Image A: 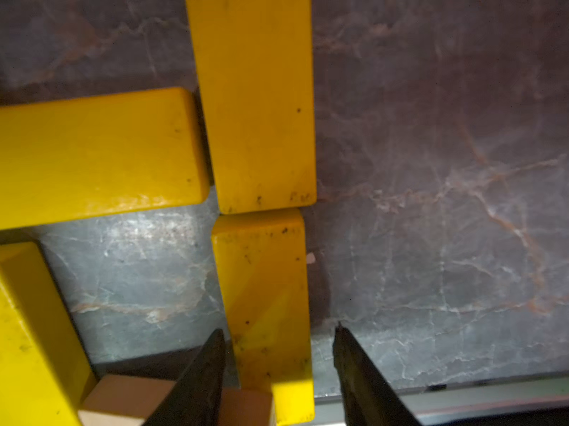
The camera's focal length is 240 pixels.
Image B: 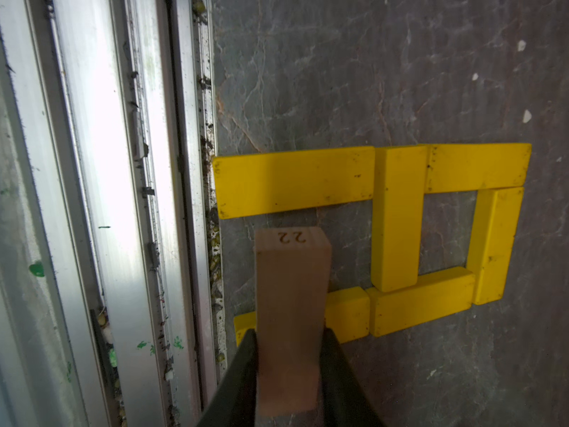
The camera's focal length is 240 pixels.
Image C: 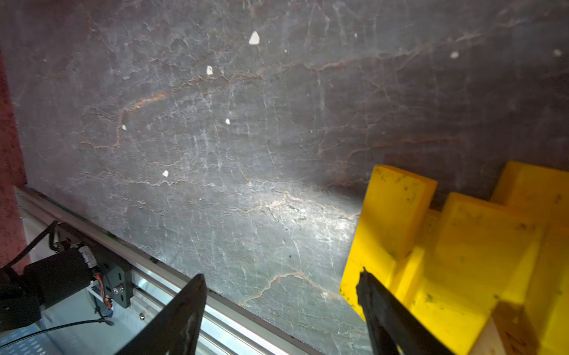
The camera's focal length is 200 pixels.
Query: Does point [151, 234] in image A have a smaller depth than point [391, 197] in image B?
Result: Yes.
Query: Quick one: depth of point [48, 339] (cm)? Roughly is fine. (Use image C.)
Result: 50 cm.
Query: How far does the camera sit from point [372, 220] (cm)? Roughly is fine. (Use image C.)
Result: 12 cm.
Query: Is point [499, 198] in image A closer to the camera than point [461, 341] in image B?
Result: Yes.
